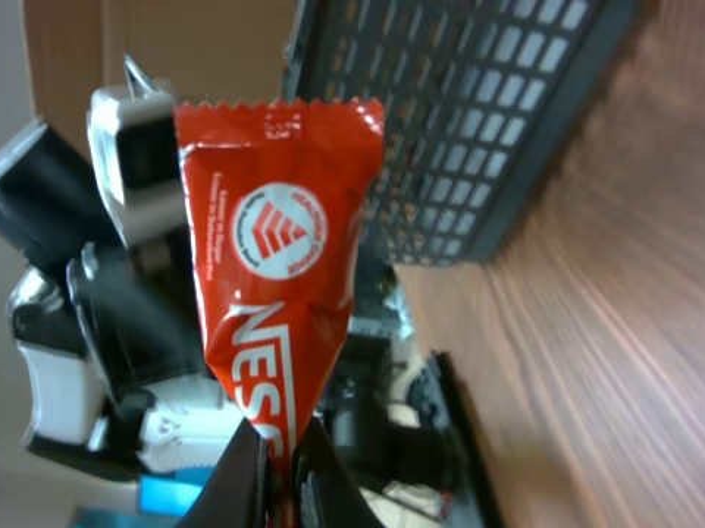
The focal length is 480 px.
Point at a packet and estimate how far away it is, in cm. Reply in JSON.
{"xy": [279, 160], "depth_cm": 7.6}
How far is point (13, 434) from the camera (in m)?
3.551
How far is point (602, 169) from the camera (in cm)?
39.4
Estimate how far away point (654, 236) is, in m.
0.333
